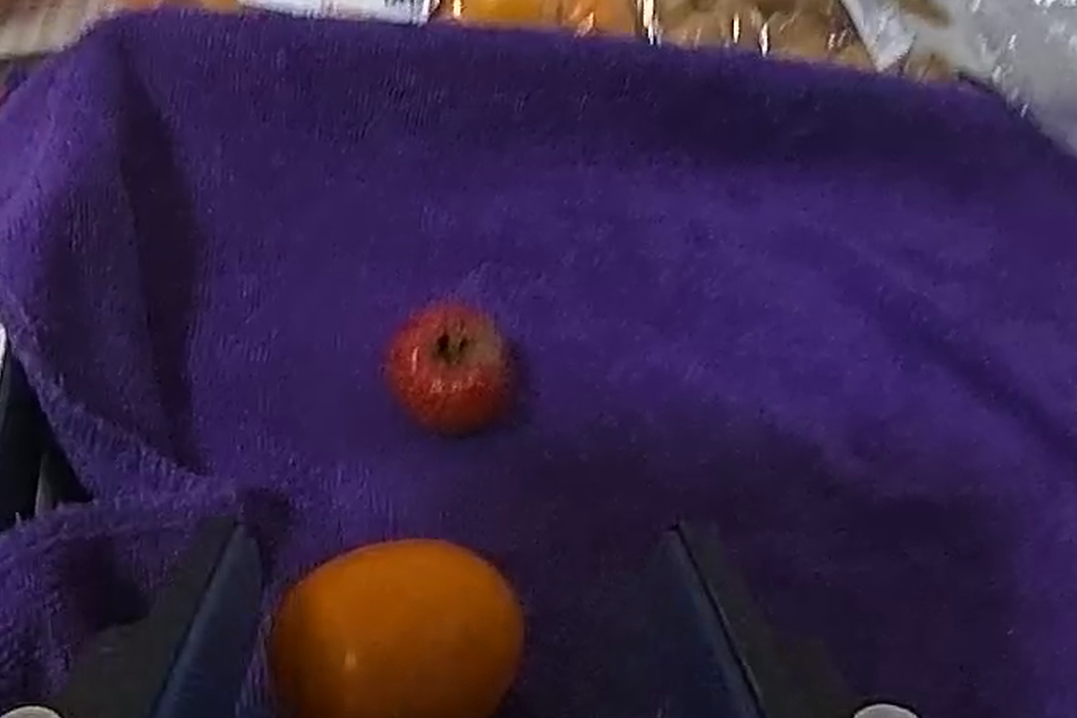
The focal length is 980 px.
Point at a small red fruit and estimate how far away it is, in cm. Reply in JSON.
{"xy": [453, 366], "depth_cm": 17.0}
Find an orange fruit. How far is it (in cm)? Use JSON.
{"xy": [391, 668], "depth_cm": 12.0}
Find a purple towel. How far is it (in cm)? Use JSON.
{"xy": [786, 241], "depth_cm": 24.3}
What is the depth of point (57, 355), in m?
0.143
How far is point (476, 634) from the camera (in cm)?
12.7
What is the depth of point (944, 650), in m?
0.160
